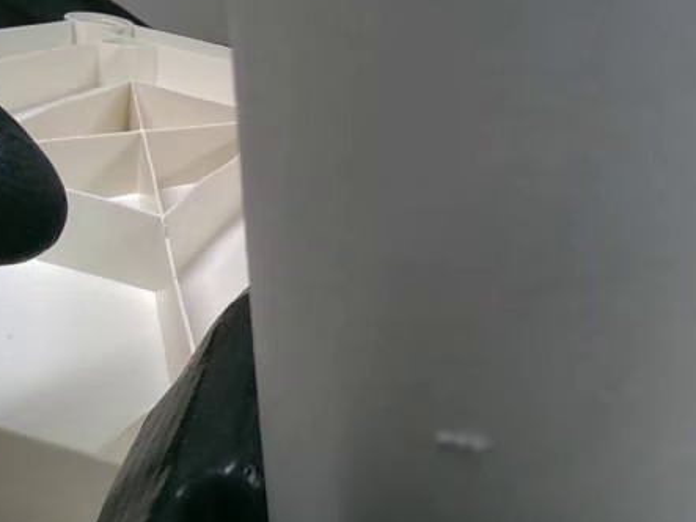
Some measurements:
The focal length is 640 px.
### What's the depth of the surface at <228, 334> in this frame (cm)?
7.2 cm.

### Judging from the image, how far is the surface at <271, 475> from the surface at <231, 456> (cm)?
0.5 cm.

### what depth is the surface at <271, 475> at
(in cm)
6.2 cm.

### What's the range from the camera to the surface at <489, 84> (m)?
0.043 m.

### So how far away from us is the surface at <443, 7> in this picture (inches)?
1.6 in.

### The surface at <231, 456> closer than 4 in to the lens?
Yes.

